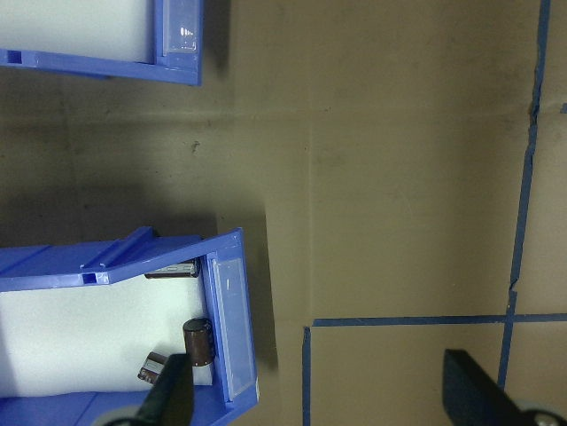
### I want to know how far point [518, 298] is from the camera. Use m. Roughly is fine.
0.47

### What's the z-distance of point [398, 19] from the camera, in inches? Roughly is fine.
16

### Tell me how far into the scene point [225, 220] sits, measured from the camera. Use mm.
452

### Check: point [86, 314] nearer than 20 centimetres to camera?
No.

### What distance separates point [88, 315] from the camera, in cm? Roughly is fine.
45

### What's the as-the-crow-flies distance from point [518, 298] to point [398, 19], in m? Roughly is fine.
0.34

